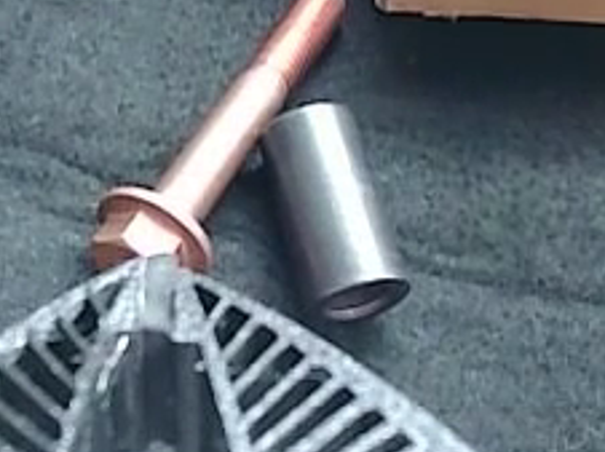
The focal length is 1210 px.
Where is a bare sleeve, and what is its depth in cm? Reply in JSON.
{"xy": [335, 209], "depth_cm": 21.5}
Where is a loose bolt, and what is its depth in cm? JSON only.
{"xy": [228, 132], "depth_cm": 23.1}
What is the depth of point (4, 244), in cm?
21.6
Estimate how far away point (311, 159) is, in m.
0.23
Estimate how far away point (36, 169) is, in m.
0.23
